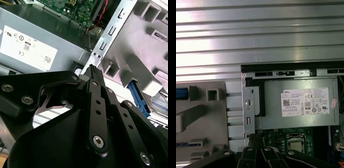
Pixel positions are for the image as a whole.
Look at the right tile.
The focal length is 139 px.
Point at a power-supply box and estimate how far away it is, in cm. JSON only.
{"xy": [296, 104], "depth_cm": 21.9}
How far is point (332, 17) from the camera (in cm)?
38.2
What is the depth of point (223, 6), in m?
0.373
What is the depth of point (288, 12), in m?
0.378
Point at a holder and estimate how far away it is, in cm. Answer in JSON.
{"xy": [184, 119], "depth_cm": 24.2}
